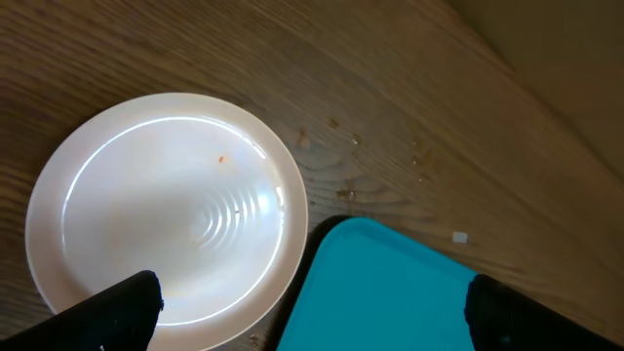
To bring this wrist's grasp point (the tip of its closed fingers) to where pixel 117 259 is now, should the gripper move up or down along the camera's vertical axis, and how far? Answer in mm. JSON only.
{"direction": "down", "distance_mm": 25}

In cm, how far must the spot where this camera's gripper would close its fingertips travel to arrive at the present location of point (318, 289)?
21.9

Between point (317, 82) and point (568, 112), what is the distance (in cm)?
42.8

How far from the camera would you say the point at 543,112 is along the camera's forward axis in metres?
0.487

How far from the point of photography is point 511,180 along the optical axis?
1.458 ft

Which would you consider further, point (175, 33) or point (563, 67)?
point (563, 67)

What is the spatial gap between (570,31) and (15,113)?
54.0cm

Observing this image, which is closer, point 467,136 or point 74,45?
point 74,45

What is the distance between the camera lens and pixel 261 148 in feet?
0.851

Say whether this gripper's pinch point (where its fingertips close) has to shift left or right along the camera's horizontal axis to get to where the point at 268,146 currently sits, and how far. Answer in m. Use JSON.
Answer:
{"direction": "left", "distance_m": 0.036}

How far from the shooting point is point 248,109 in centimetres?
28.0

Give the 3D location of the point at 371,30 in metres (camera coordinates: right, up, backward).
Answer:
(0.064, 0.160, -0.345)

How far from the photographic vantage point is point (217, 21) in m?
0.271

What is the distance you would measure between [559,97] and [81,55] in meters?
0.586

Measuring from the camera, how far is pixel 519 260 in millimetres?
447

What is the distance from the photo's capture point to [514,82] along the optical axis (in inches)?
17.94

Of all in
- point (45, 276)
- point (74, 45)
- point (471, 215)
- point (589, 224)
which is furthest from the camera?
point (589, 224)

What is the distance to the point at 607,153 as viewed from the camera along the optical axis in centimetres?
53.7

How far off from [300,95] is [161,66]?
12.2cm

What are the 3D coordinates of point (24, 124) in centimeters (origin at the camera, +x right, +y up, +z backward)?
(-19.4, 3.5, -21.1)

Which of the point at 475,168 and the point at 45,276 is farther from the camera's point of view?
the point at 475,168

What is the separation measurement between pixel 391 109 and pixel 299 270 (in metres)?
0.199

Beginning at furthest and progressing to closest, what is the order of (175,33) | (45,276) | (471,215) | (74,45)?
(471,215), (175,33), (74,45), (45,276)

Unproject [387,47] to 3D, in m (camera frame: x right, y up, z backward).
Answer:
(0.083, 0.145, -0.354)

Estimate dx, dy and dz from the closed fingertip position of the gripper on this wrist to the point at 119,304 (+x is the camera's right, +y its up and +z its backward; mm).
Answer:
(-46, 3, 19)

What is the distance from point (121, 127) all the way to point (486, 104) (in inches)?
16.81

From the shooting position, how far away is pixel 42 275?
18.9 cm
